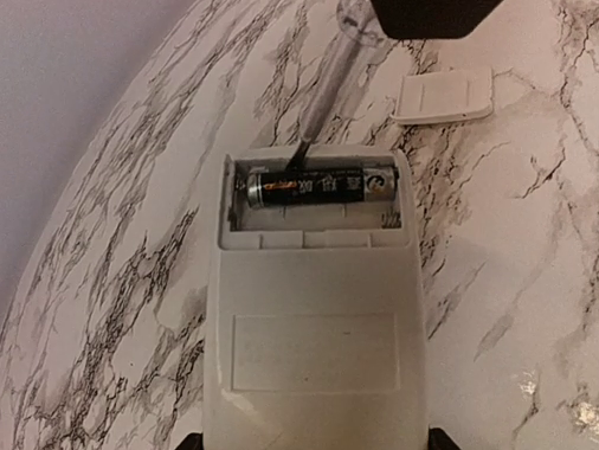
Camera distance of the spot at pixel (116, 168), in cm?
About 37.8 centimetres

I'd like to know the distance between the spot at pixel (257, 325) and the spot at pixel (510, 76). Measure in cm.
About 16.1 centimetres

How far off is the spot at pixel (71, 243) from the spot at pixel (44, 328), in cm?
About 9.4 centimetres

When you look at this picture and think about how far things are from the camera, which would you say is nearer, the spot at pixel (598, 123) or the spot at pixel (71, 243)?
The spot at pixel (598, 123)

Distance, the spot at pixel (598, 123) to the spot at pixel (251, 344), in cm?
About 15.5 centimetres

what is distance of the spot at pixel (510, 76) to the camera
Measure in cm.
About 16.2 centimetres

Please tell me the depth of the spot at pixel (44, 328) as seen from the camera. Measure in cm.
About 34.5 centimetres

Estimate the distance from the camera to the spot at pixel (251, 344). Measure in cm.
About 8.9 centimetres

